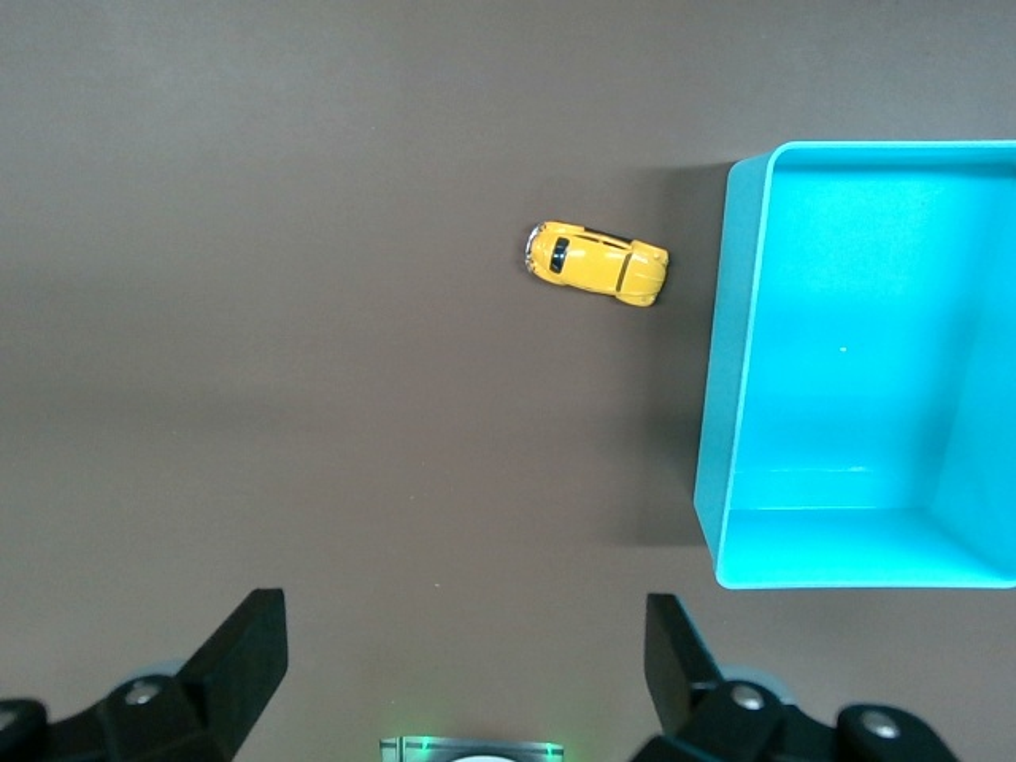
Does the left side of the frame lie nearer to the blue bin at (859, 448) than the right side does?
no

As a diptych made by cutting this image in two, which panel omits the part of the blue bin at (859, 448), right or left?
left

